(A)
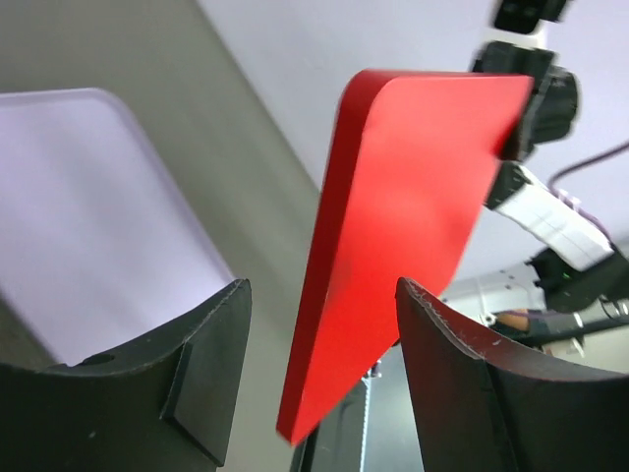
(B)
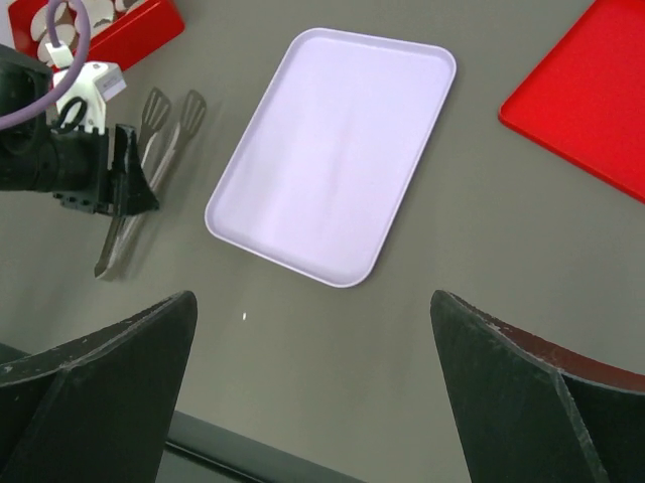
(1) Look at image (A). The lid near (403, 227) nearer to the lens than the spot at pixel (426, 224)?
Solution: Yes
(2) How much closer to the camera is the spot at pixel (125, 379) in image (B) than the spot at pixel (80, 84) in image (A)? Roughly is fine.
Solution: 31cm
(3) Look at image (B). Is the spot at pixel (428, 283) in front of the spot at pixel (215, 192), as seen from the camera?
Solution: Yes
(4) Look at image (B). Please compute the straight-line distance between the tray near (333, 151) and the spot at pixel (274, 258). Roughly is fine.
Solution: Approximately 15cm
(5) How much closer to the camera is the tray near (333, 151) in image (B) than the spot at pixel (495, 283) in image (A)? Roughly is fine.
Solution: 14cm
